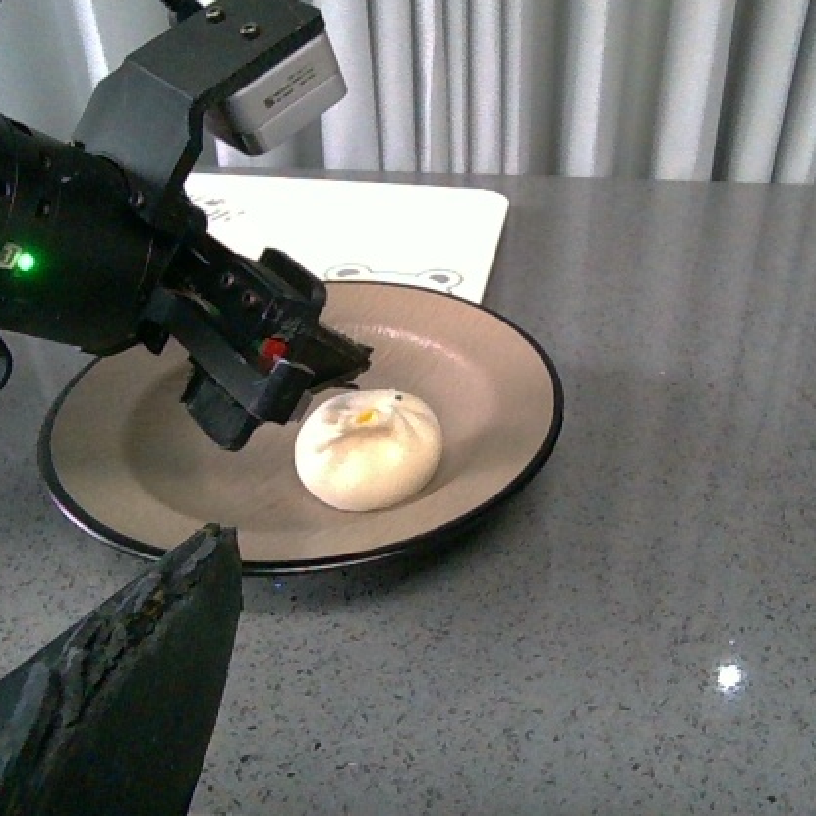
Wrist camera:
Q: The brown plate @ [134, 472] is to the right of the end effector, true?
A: no
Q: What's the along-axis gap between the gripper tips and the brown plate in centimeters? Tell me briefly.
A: Roughly 17.8 cm ahead of the tips.
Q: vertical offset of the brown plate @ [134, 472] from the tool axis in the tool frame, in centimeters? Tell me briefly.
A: Move 12.4 cm down.
